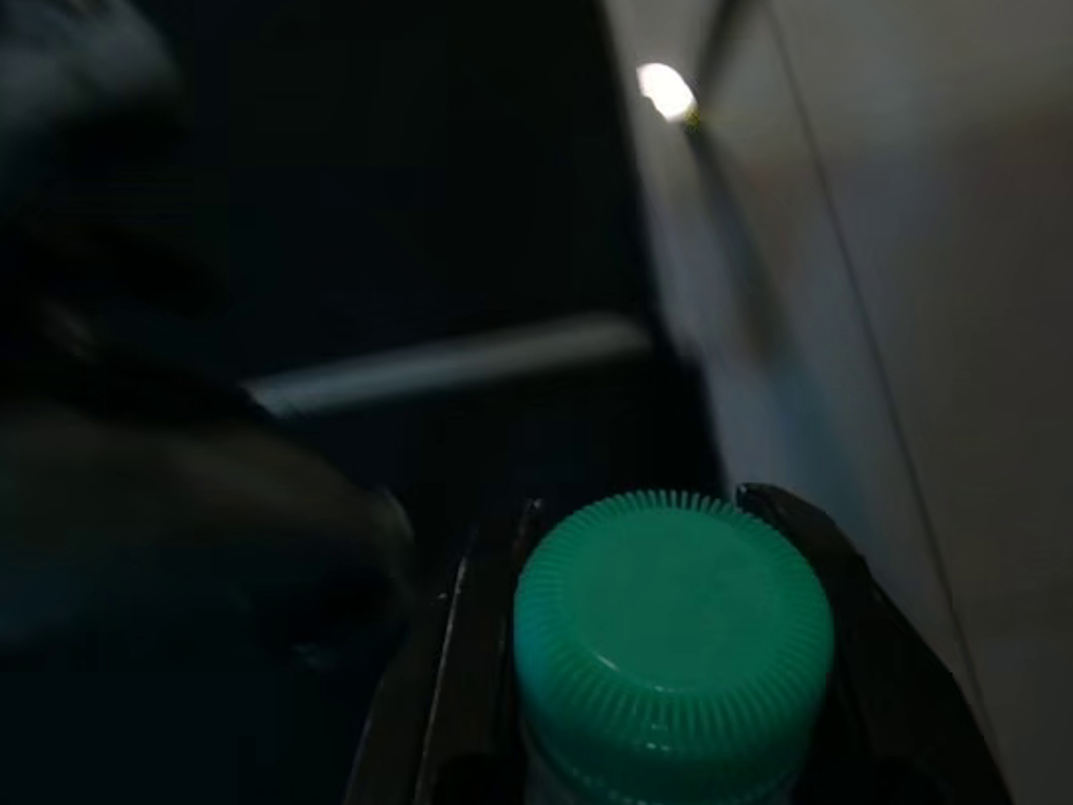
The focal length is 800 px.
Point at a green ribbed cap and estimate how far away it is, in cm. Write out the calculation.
Position in the image: (676, 624)
Edges: (516, 657), (830, 657)
Size in the image = 830 - 516 = 314 px
True size: about 2.7 cm
Distance from the camera = focal length * true size / size in the image = 800 * 2.7 / 314 = 6.9 cm
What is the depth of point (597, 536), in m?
0.077
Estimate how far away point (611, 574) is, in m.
0.073
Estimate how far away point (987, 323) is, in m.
0.841
